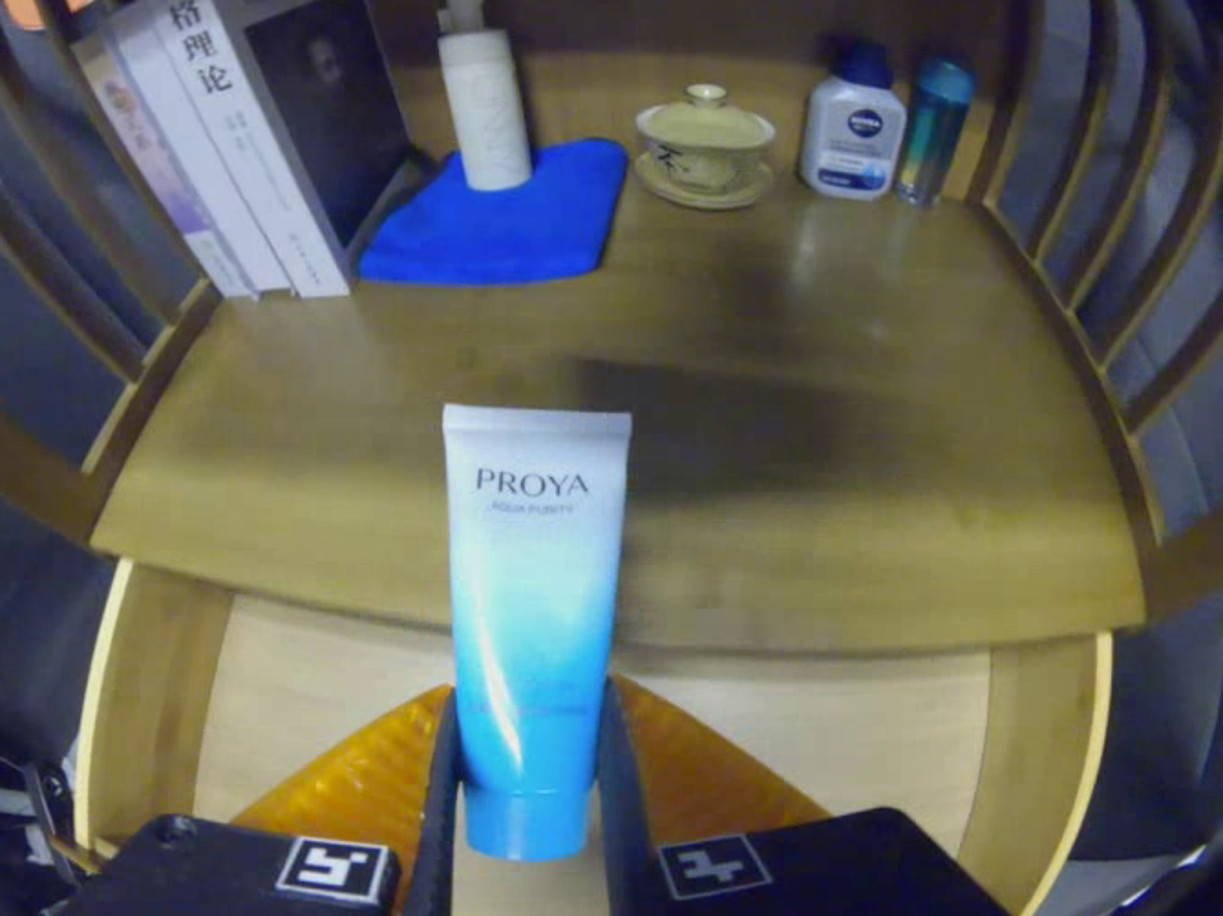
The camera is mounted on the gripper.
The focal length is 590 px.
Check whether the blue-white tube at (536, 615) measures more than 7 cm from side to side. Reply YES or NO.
NO.
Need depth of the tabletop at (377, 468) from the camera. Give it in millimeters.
I'd estimate 244 mm.
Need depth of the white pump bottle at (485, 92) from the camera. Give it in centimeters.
Its depth is about 27.5 cm.
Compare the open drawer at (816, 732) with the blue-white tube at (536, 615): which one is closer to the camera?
The blue-white tube, it seems.
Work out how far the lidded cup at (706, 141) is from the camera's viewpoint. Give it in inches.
The lidded cup at (706, 141) sits about 10.5 in away.
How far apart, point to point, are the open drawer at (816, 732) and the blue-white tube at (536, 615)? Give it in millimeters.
About 249 mm.
